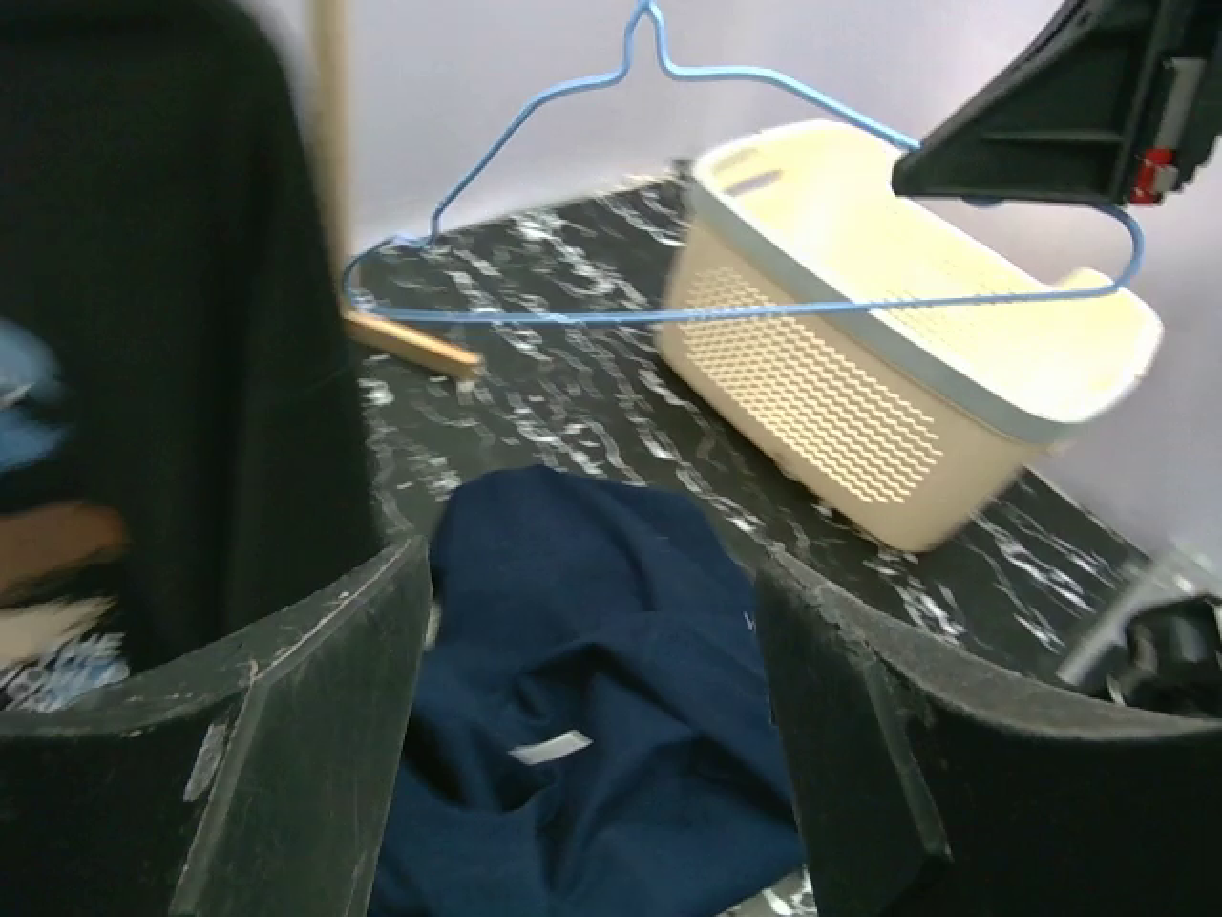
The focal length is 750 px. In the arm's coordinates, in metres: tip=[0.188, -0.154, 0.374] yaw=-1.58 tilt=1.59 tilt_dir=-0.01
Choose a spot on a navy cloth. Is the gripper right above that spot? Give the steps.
Navy cloth: pixel (596, 602)
Where the gripper would land: (465, 863)
Error right in the picture ≈ 0.079 m
Error up in the picture ≈ 0.195 m
Picture right, in the arm's axes = (cos(yaw), sin(yaw)) = (cos(-1.58), sin(-1.58)) = (-0.009, -1.000)
Picture up, in the arm's axes = (-sin(yaw), cos(yaw)) = (1.000, -0.009)
Move = error right × picture right + error up × picture up = 0.079 × (-0.009, -1.000) + 0.195 × (1.000, -0.009) = (0.194, -0.081) m
Goal = tip + move = (0.188, -0.154) + (0.194, -0.081) = (0.382, -0.235) m
Distance to move = √(0.194² + (-0.081)²) = 0.210 m
Lined up (within 0.02 m)? 0.210 ≥ 0.02, so no
